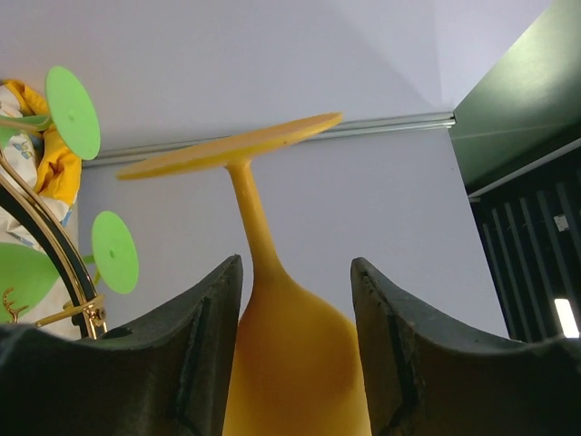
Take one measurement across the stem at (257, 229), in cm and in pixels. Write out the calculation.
Physical size ≈ 4.5 cm
Edge pixels: (240, 162), (270, 279)
Size in the image = √((270 - 240)² + (279 - 162)²) = 121 px
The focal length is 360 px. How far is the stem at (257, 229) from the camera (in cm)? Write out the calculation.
Depth = focal length · physical size / size in the image = 360 · 4.5 / 121 = 13.4 cm
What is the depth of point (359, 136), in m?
0.929
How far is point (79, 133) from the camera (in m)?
0.294
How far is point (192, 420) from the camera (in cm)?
8.0
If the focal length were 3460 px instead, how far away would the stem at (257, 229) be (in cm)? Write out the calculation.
Depth = focal length · physical size / size in the image = 3460 · 4.5 / 121 = 128.7 cm
